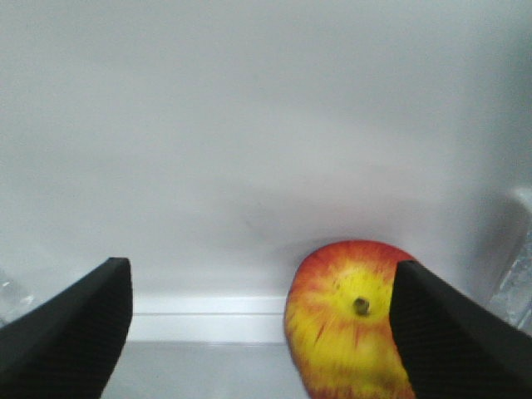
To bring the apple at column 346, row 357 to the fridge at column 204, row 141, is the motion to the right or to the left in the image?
left
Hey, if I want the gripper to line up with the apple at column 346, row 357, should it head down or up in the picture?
down
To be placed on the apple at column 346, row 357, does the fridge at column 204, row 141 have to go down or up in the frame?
down
